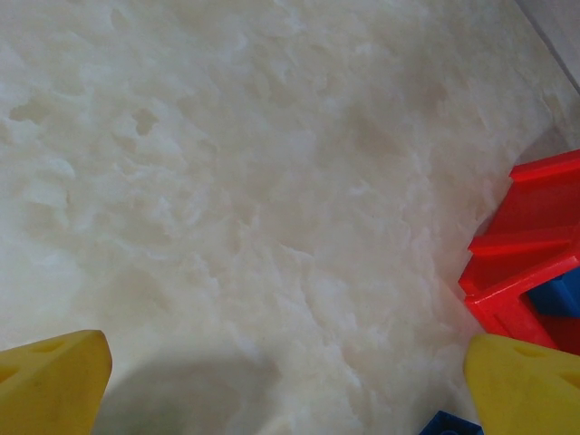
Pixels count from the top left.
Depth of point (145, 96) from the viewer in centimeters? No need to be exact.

~18 cm

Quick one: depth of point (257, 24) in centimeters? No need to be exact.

~22 cm

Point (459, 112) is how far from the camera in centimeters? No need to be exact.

~30 cm

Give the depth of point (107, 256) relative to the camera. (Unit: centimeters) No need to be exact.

~16 cm

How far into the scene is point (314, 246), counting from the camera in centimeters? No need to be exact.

~21 cm

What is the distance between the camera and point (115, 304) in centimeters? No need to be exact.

~16 cm

